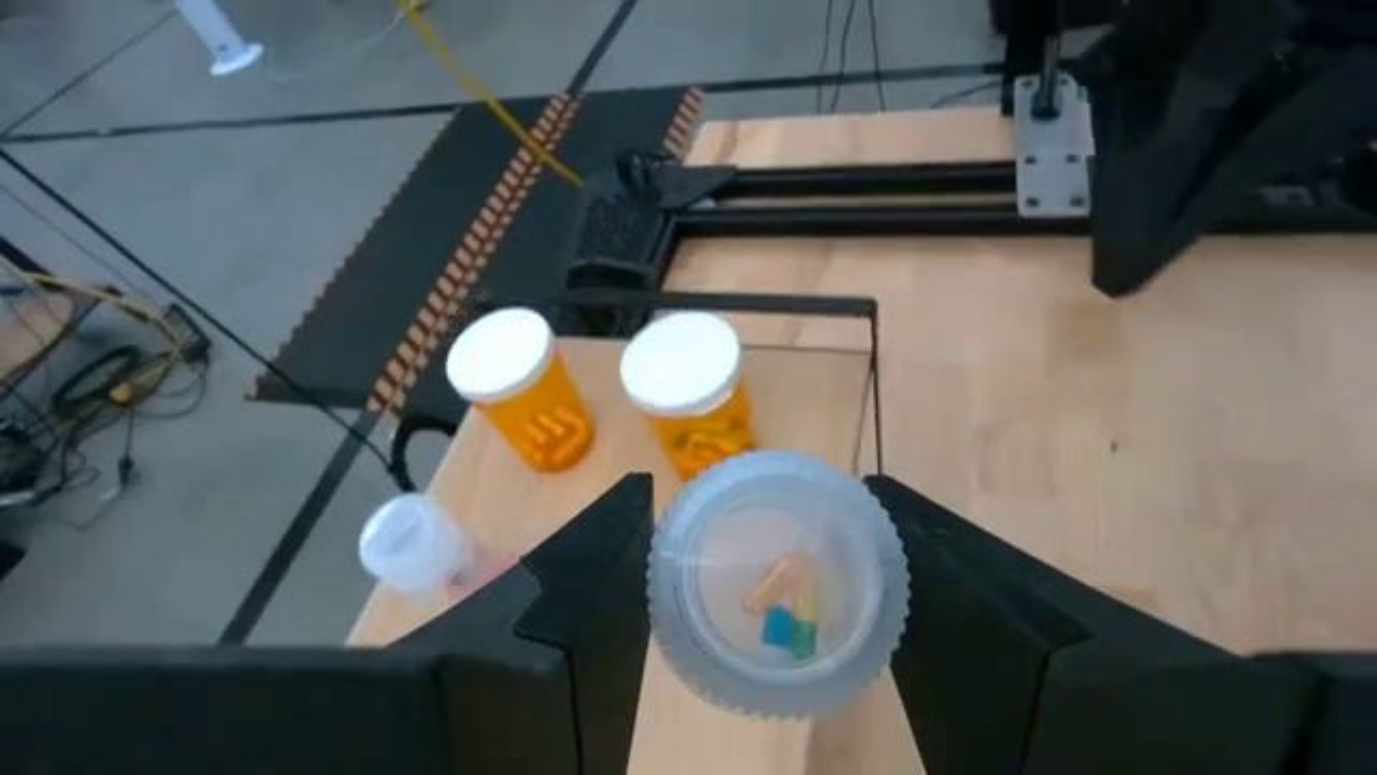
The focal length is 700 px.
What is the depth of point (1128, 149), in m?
0.19
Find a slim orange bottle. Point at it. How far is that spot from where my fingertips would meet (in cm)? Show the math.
Where the fingertips would meet: pixel (758, 516), depth ≈ 11.0 cm
Slim orange bottle: pixel (504, 364), depth ≈ 27.3 cm
Forward = object depth - fingertip depth = 27.3 - 11.0 = 16.3 cm
Right of the fingertips ≈ -8.4 cm
Down from the fingertips ≈ -3.1 cm
Straight-line distance = √(forward² + right² + down²) = √(16.3² + (-8.4)² + (-3.1)²) = 18.6 cm
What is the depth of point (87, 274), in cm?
243.2
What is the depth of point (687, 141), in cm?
217.8
